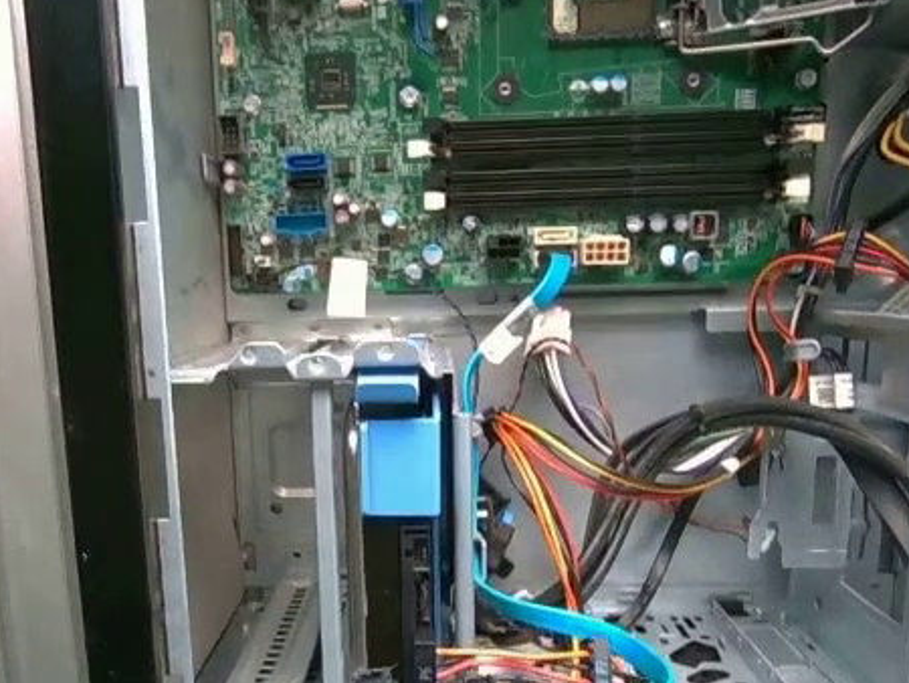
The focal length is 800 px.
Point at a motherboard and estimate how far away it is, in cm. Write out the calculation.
Pixel: (457, 104)
Endpoints: (219, 111), (821, 111)
Apparent size = 821 - 219 = 602 px
True size ≈ 24.2 cm
Distance = focal length · true size / apparent size = 800 · 24.2 / 602 = 32.2 cm
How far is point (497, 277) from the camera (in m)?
0.341
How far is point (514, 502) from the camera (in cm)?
36.9
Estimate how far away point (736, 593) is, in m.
0.372
